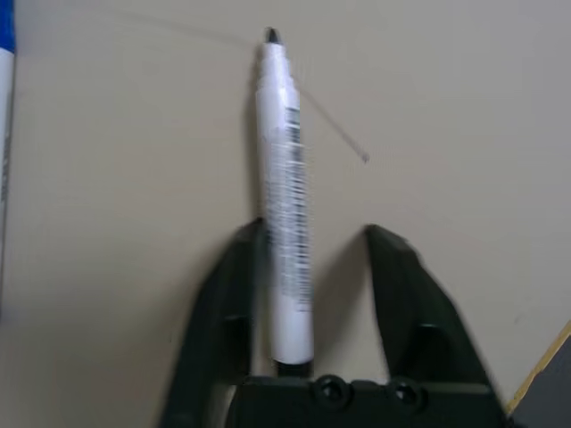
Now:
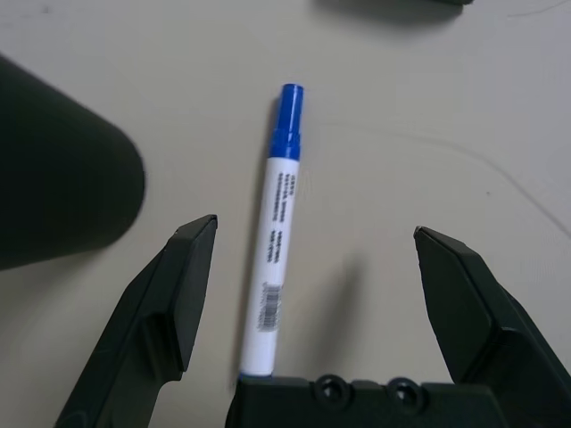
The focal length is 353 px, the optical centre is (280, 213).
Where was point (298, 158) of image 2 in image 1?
[18, 49]
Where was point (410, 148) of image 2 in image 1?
[177, 42]
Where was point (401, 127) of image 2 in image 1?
[164, 13]
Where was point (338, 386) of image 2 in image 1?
on the gripper
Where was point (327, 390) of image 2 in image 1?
on the gripper
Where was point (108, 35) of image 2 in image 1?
out of view
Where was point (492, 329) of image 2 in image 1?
on the gripper
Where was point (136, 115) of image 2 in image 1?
out of view
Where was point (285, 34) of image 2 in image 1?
out of view
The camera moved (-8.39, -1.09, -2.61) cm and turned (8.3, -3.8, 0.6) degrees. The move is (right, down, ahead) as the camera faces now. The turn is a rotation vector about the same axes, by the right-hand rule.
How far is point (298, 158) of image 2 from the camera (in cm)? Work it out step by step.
Match in image 1: (18, 49)
Lens distortion: small
Corrected for the turn = (18, 49) rotated by (-8.3, 3.8, -0.6) degrees = (64, 116)
Disparity in x = 64 - 298 = -234 px
Pixels from centre = 64 - 280 = -216 px
Depth = (focal length * move right - pixels from centre * move ahead) / disparity = (353 * (-8.39) - (-216) * (-2.61)) / (-234) = (-2961.67 - 563.76) / (-234) = -3525.43 / (-234) = 15.1 cm
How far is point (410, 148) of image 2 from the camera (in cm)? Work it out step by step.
Match in image 1: (177, 42)
Lens distortion: small
Corrected for the turn = (177, 42) rotated by (-8.3, 3.8, -0.6) degrees = (206, 104)
Disparity in x = 206 - 410 = -204 px
Pixels from centre = 206 - 280 = -74 px
Depth = (focal length * move right - pixels from centre * move ahead) / disparity = (353 * (-8.39) - (-74) * (-2.61)) / (-204) = (-2961.67 - 193.14) / (-204) = -3154.81 / (-204) = 15.5 cm
